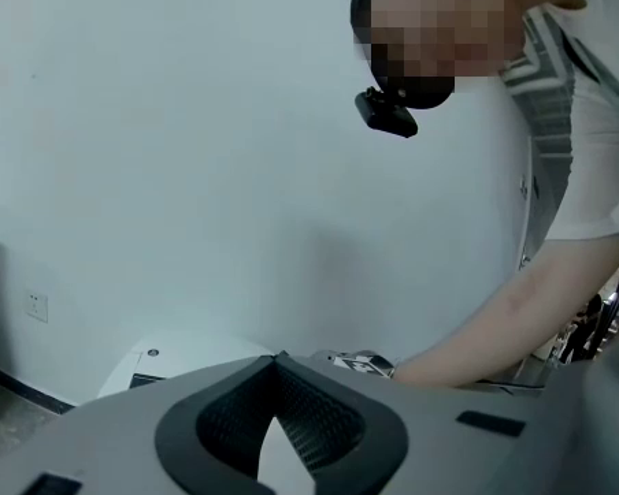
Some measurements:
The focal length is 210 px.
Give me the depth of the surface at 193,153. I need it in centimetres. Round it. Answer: 37 cm or so.
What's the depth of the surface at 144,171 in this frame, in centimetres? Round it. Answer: Its depth is about 33 cm.
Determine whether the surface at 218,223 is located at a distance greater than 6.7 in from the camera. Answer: Yep
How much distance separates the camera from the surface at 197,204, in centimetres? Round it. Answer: Somewhere near 39 cm.
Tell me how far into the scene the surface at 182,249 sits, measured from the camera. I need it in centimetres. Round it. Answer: Estimated at 39 cm.
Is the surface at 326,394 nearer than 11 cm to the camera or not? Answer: Yep
